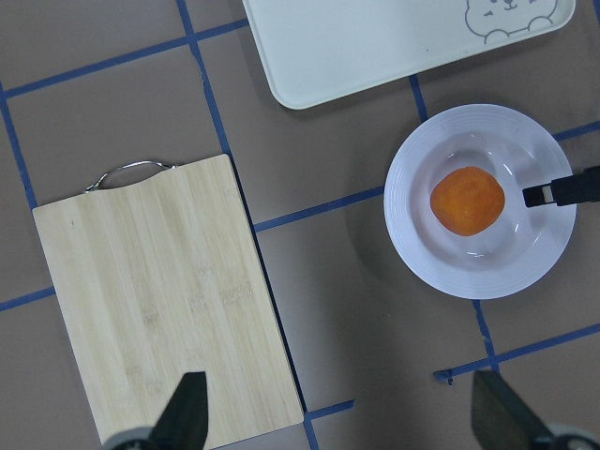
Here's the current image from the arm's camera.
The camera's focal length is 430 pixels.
Q: Find the depth of point <23, 158>. (Unit: cm) Tell me briefly.
A: Estimated at 52.0 centimetres.
Q: In three-dimensional space, how far apart are point <547, 318> and point <553, 255>? (Unit: cm) Tell me briefly.
A: ~8.6 centimetres
Q: Give me the range from the camera to point <439, 386>. (Unit: cm) Tell me briefly.
A: 53.2 centimetres from the camera.
Q: Find the distance between point <553, 255> and the camera. (Unit: cm) Answer in a sentence.
A: It's 50.1 centimetres away.
